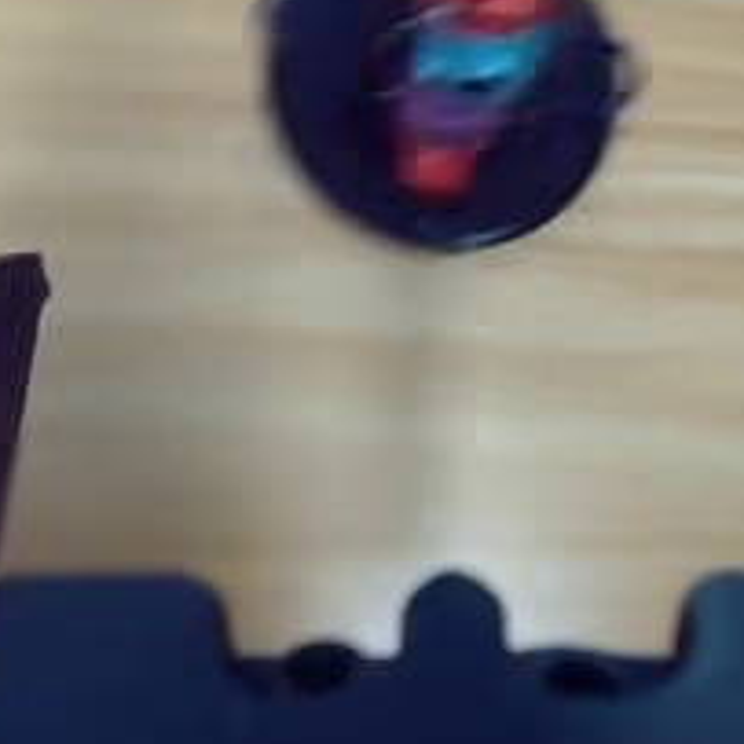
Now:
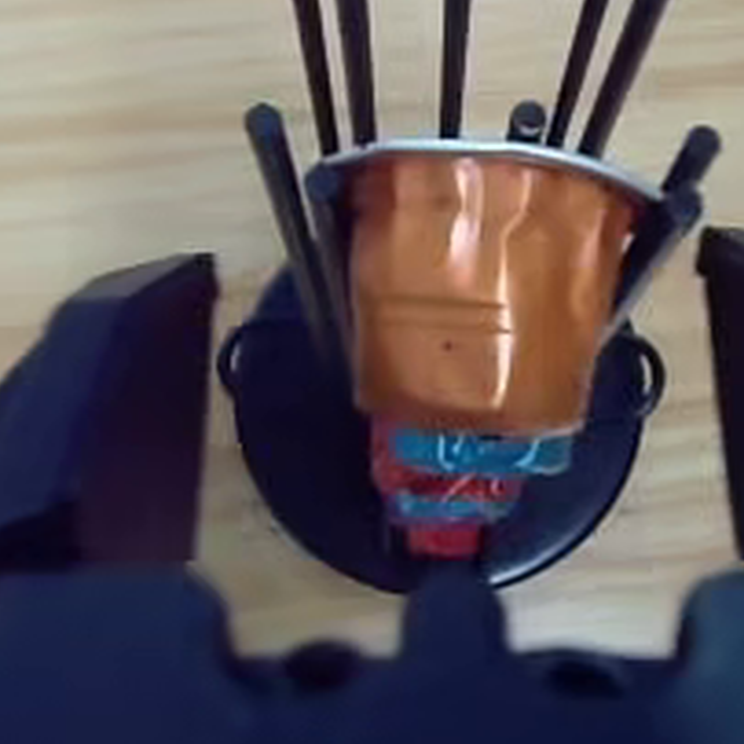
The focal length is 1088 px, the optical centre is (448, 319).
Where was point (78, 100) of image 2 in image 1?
out of view
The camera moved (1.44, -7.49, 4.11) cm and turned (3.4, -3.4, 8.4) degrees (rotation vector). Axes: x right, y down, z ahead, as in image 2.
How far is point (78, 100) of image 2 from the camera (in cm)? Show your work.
Same point in image 1: out of view, so can't triangulate
Estimated depth ≈ 31.9 cm
